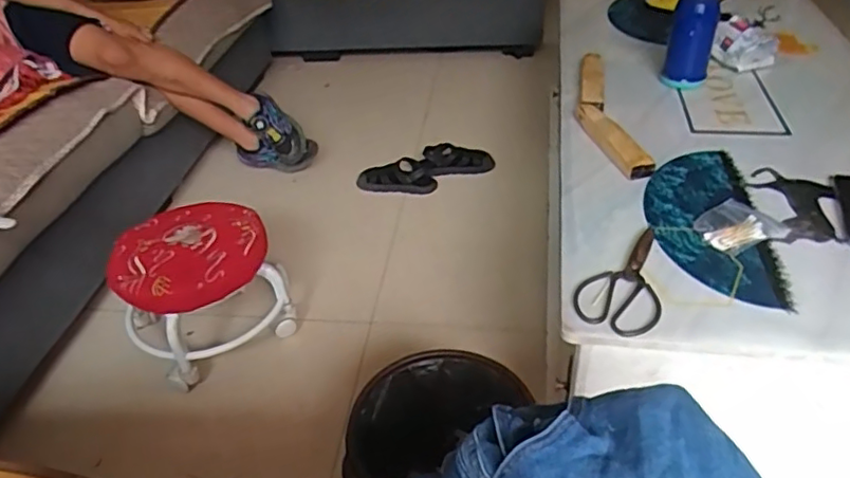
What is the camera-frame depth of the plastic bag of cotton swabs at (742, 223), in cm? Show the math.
Opposite edges: (693, 223), (791, 230)
Actual size across the view ≈ 13.6 cm
Size in pixels = sqrt((791 - 693)^2 + (230 - 223)^2) = 98 px
Focal length ≈ 610 px
Depth = focal length * actual size / size in pixels = 610 * 13.6 / 98 = 84.7 cm
